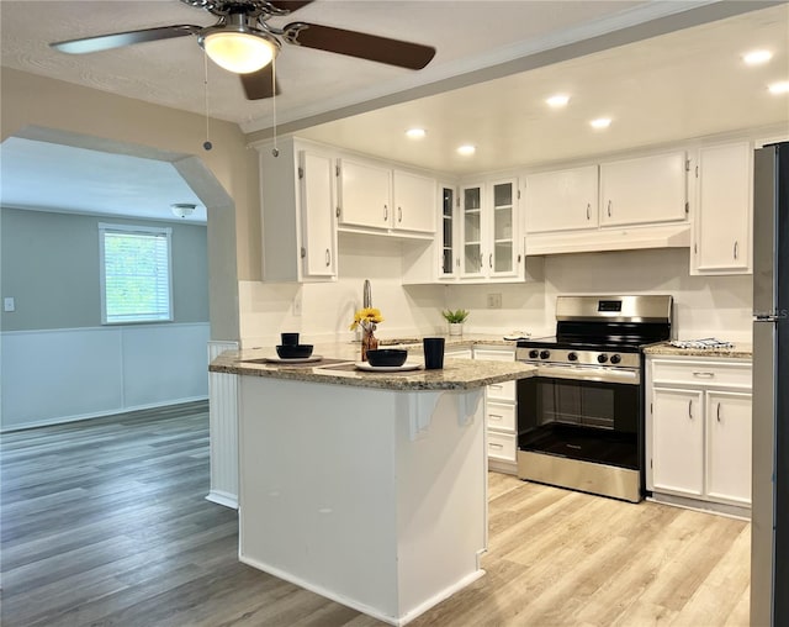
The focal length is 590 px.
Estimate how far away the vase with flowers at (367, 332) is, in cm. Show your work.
Opposite edges: (371, 306), (362, 361)
True size: about 29.4 cm
Apparent size = sqrt((371 - 362)^2 + (361 - 306)^2) = 56 px
Distance = focal length * true size / apparent size = 590 * 29.4 / 56 = 309.8 cm
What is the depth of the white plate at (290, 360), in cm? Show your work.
Opposite edges: (265, 361), (322, 358)
True size: about 27.2 cm
Apparent size = sqrt((322 - 265)^2 + (361 - 358)^2) = 57 px
Distance = focal length * true size / apparent size = 590 * 27.2 / 57 = 281.5 cm
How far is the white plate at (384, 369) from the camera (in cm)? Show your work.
Opposite edges: (354, 367), (422, 368)
True size: about 26.9 cm
Apparent size = sqrt((422 - 354)^2 + (368 - 367)^2) = 68 px
Distance = focal length * true size / apparent size = 590 * 26.9 / 68 = 233.4 cm
